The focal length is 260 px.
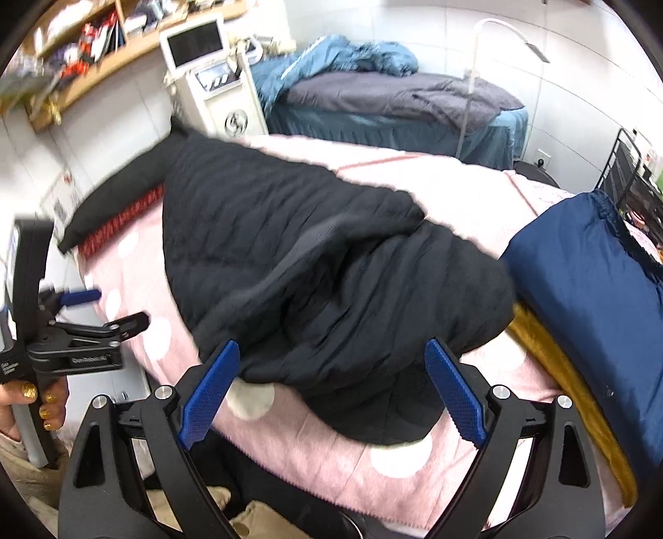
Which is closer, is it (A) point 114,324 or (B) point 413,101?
(A) point 114,324

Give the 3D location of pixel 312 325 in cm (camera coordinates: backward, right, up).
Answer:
(-17.1, -1.3, -3.8)

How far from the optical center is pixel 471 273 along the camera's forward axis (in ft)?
0.525

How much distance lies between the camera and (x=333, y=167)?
578mm

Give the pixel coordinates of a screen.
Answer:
(199, 54)

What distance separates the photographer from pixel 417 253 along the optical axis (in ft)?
0.605

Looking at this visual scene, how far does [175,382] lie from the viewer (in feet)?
1.041

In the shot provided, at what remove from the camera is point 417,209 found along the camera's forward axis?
215mm

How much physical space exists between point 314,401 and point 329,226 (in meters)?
0.198

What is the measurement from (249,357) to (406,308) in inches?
4.58

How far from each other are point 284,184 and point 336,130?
116.5 cm

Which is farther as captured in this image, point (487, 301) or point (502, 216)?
point (502, 216)

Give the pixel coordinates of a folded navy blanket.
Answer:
(602, 299)

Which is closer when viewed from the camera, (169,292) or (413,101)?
(169,292)

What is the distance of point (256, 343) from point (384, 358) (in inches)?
3.65

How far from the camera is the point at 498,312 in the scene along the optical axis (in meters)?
0.149

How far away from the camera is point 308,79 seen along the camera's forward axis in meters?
1.279

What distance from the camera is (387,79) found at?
109.4cm

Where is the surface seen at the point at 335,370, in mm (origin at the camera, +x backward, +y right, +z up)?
(-153, 2, -64)
